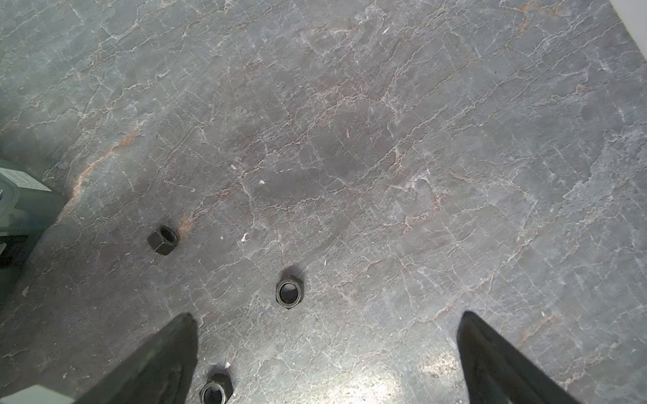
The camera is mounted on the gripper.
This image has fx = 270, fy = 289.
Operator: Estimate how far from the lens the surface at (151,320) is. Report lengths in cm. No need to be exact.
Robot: 24 centimeters
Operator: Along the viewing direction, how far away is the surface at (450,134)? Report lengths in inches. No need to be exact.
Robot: 9 inches
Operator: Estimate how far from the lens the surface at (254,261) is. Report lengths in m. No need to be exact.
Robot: 0.24 meters
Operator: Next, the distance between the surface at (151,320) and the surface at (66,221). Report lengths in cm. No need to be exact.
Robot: 12 centimeters
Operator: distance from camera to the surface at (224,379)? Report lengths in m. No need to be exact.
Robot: 0.23 meters
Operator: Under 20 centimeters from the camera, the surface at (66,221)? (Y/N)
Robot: N
